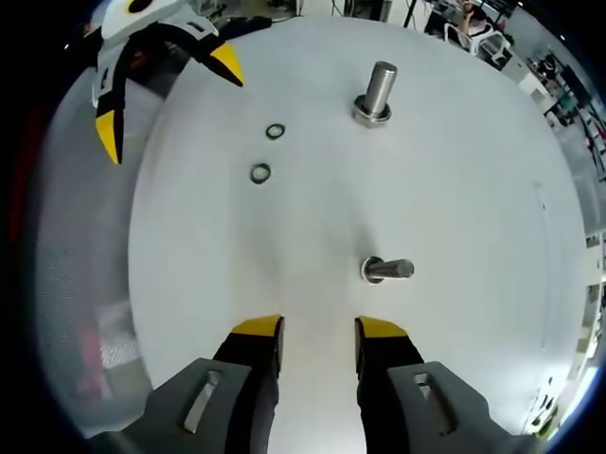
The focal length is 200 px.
| deeper object, the spot at 239,200 vs the spot at 222,323 | spot at 239,200 |
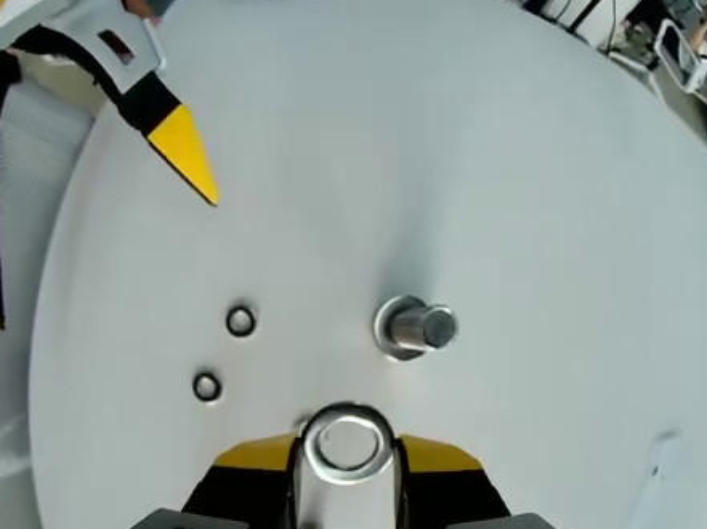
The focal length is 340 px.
| deeper object, the spot at 308,518 vs the spot at 603,424 | spot at 603,424 |
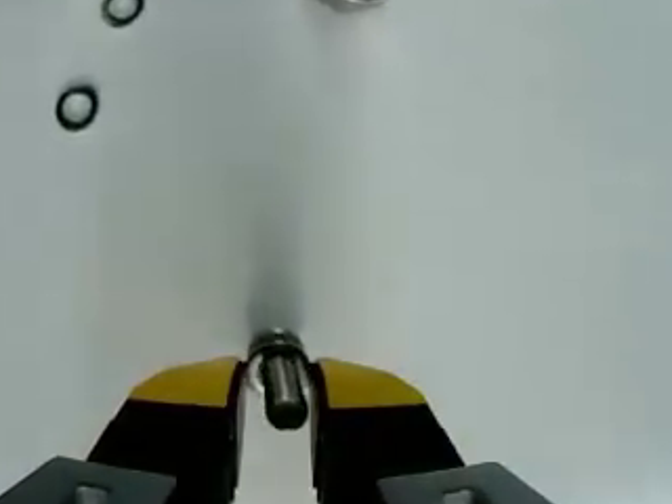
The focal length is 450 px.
| deeper object, the spot at 177,391 vs the spot at 343,358 | spot at 343,358 |
